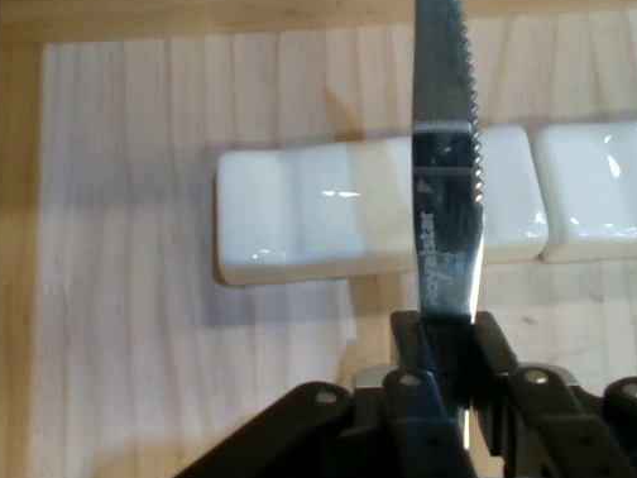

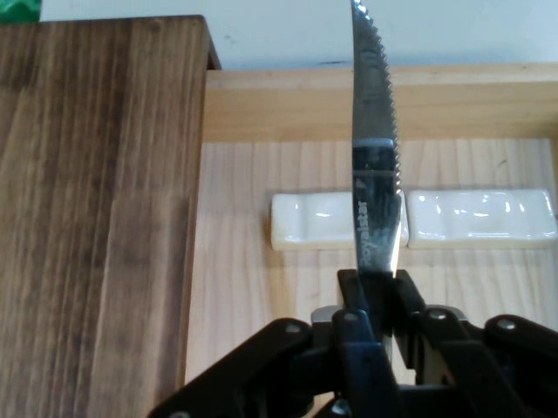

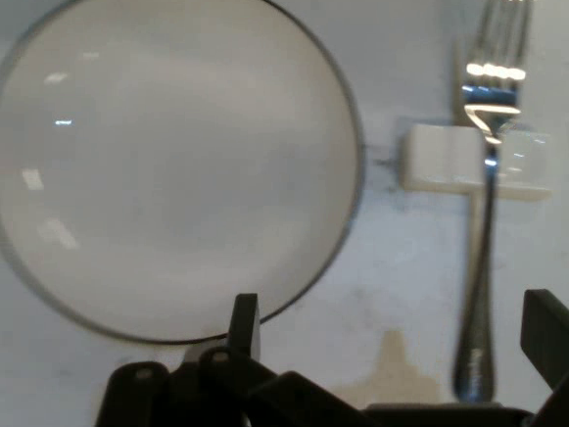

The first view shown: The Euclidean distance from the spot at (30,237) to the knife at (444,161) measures 6.4 inches.
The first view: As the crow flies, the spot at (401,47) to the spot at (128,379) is 6.1 inches.
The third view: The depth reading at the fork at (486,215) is 12.2 inches.
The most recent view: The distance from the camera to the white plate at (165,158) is 12.3 inches.
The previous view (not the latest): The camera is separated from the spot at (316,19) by 20.3 inches.
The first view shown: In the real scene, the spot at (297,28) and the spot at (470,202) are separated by 5.5 inches, point to point.
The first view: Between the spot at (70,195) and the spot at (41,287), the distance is 1.3 inches.
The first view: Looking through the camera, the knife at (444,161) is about 6.7 inches away.
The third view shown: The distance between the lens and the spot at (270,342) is 11.8 inches.
